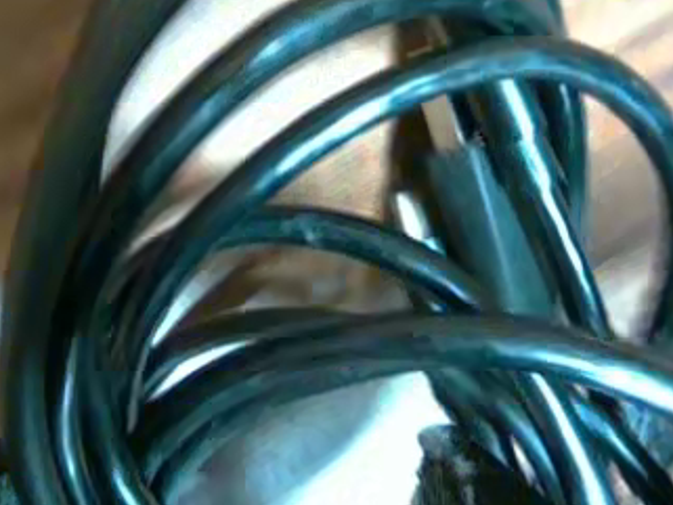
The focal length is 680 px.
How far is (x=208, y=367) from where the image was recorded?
87 millimetres

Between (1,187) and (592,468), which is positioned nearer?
(1,187)

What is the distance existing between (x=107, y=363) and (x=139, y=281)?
10 millimetres

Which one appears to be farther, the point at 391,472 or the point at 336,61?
the point at 391,472

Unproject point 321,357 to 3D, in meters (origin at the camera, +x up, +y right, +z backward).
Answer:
(-0.013, -0.002, -0.085)

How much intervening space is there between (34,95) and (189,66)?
18mm

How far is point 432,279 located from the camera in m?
0.096

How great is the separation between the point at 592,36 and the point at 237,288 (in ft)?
0.214

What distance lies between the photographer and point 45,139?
0.235 feet

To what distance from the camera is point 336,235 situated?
0.295 ft

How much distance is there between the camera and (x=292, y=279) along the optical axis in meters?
0.099

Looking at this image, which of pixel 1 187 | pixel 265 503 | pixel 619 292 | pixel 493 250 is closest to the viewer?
pixel 1 187

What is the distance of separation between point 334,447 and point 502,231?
50mm

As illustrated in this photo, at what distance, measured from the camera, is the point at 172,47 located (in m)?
0.076

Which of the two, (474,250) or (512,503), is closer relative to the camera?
(512,503)

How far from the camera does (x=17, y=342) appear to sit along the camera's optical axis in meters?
0.071

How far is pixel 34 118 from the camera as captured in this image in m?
0.072

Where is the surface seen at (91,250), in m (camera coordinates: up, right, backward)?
(0.000, -0.027, -0.071)

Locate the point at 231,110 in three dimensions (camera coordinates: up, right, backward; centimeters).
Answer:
(1.6, -1.2, -7.5)

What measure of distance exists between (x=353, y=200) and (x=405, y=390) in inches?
1.63

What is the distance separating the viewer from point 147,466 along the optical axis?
8.7cm

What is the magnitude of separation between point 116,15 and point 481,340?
5.5cm

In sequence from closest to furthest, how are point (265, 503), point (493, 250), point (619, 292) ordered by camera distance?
point (493, 250), point (265, 503), point (619, 292)
